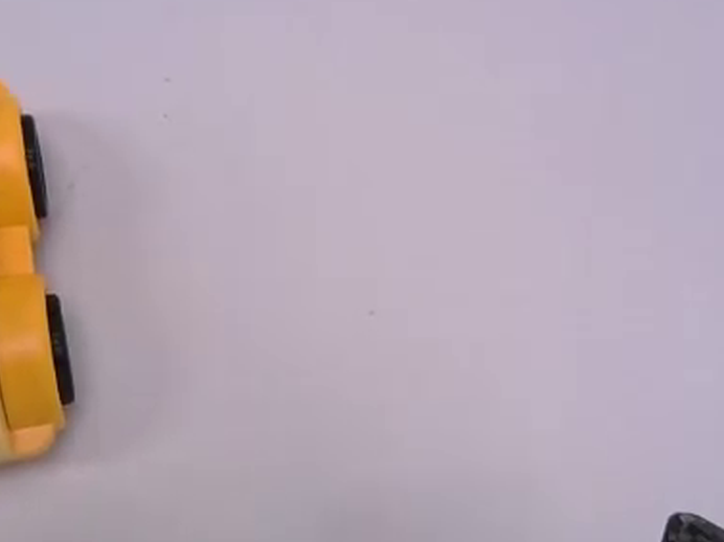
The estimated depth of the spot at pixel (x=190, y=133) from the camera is 21.6cm.
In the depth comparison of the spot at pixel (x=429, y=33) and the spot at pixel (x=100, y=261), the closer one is the spot at pixel (x=100, y=261).
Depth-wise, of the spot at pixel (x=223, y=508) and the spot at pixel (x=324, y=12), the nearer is the spot at pixel (x=223, y=508).
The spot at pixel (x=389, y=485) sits 20.1cm from the camera.
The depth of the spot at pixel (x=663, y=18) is 29.1cm.
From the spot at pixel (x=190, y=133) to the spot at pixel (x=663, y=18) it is 18.6cm.
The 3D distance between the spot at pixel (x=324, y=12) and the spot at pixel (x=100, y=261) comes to 11.1cm.
